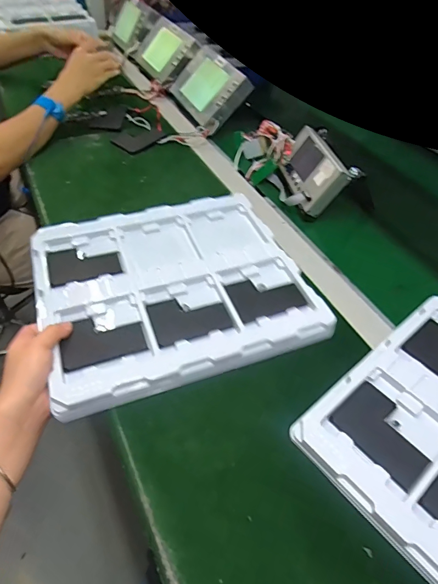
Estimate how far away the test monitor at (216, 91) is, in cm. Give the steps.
Endpoints: (231, 64), (187, 113)
Real size ≈ 13.4 cm
Size in pixels = √((231 - 187)² + (113 - 64)²) = 66 px
Focal length ≈ 400 px
Depth = focal length × real size / size in pixels = 400 × 13.4 / 66 = 81.2 cm
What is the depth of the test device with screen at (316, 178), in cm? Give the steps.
Endpoints: (303, 127), (360, 178)
Real size ≈ 12.5 cm
Size in pixels = √((360 - 303)² + (178 - 127)²) = 76 px
Depth = focal length × real size / size in pixels = 400 × 12.5 / 76 = 65.8 cm
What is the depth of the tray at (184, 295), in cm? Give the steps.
Endpoints: (49, 402), (334, 315)
Real size ≈ 37.8 cm
Size in pixels = √((334 - 49)² + (402 - 315)²) = 298 px
Depth = focal length × real size / size in pixels = 400 × 37.8 / 298 = 50.7 cm
